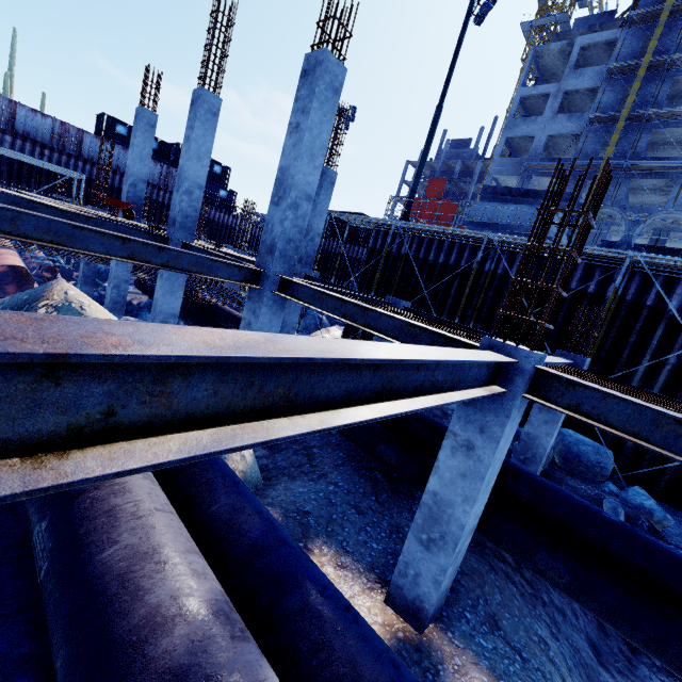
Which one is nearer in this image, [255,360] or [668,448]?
[255,360]

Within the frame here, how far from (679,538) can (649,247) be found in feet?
78.6

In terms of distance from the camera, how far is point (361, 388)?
6.55 ft

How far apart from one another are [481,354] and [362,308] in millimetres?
2580

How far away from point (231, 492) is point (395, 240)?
47.9 feet

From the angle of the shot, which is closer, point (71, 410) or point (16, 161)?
point (71, 410)

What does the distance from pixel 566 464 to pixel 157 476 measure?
411 inches

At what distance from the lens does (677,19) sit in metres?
27.7

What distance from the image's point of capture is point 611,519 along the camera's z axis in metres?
5.23

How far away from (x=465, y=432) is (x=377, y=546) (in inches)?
122

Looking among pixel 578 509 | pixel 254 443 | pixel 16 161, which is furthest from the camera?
pixel 16 161

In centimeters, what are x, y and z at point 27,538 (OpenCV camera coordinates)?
(-280, 176, 304)

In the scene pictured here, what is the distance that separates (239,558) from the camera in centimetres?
302

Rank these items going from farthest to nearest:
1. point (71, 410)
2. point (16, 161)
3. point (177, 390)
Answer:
point (16, 161) → point (177, 390) → point (71, 410)

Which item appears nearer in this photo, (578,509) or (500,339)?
(500,339)

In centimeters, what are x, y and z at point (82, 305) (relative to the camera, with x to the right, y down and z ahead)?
(-480, -66, 634)

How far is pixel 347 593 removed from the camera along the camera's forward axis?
4.84m

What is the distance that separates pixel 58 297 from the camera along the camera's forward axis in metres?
6.25

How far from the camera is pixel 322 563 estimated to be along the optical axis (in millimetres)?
5312

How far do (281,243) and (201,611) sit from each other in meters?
5.97

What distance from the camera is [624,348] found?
1049 cm

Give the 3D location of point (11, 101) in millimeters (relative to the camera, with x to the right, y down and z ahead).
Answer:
(-23832, -17287, 24641)

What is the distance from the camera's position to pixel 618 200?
29.6 metres
